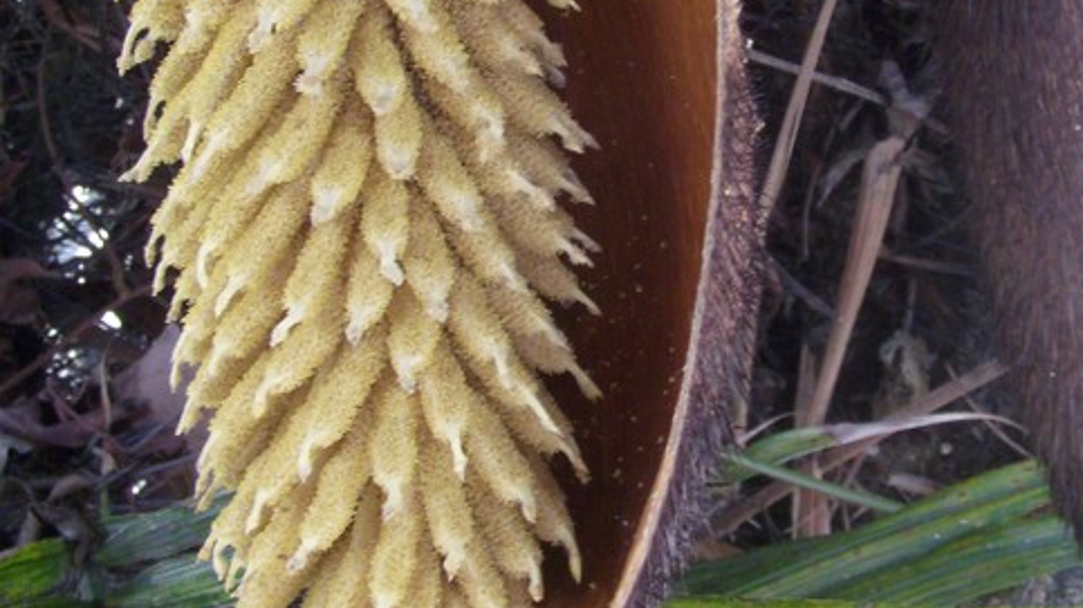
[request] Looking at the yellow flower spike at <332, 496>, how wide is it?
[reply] 1 cm.
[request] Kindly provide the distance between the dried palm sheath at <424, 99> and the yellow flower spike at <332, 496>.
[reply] 9 cm.
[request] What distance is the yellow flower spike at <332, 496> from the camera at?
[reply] 50 cm.
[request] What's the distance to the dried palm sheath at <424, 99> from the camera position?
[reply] 51 cm.
